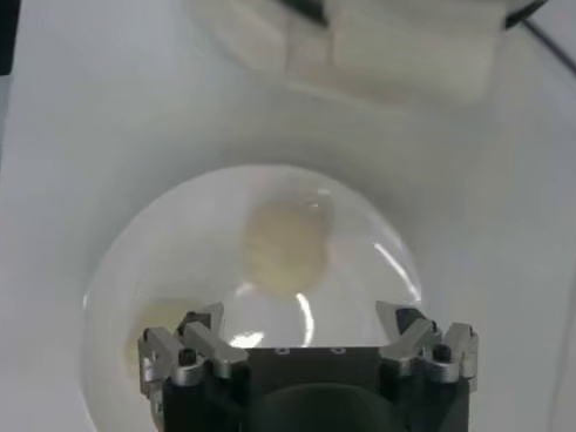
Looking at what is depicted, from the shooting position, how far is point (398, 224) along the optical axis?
387 mm

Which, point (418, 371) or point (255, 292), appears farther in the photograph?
point (255, 292)

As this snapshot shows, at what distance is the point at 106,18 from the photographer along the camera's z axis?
0.325 metres

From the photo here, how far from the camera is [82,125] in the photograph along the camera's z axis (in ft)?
1.064

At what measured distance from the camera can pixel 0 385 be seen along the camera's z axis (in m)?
0.318

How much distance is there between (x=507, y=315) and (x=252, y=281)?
0.283 metres

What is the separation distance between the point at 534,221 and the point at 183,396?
16.61 inches

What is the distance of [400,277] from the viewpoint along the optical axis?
0.371 m

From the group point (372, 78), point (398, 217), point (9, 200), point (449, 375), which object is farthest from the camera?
point (398, 217)

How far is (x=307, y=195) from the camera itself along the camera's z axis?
0.348 metres

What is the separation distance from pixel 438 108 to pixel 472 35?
8.93 inches

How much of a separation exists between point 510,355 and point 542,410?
3.27 inches

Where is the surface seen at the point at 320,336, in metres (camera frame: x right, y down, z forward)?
(0.032, 0.116, 0.372)

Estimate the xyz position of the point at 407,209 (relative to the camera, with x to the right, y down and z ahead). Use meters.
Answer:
(0.120, -0.006, 0.388)

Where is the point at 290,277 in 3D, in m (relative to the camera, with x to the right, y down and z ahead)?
(0.002, 0.058, 0.361)

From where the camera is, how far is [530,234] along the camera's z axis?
16.54 inches

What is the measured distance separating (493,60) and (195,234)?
25.1cm

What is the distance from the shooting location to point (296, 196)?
347mm

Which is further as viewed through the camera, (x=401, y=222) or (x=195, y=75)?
(x=401, y=222)

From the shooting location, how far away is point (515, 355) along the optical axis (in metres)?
0.424

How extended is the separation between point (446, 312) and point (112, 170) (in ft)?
1.160

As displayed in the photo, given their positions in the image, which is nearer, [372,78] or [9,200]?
[372,78]

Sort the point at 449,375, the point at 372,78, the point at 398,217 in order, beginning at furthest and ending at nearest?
the point at 398,217 > the point at 372,78 > the point at 449,375
